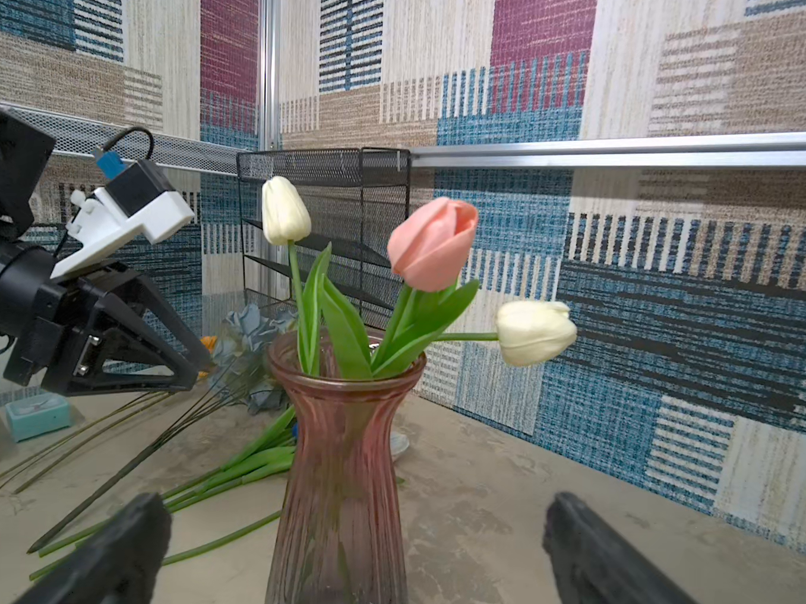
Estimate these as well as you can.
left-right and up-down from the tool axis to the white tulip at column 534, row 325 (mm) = right by 101 / down by 27
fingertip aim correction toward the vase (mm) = left by 10 / down by 176
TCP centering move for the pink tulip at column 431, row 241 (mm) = right by 33 / up by 30
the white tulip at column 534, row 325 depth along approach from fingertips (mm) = 127
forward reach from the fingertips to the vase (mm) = 85
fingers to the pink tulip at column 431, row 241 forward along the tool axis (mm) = 97
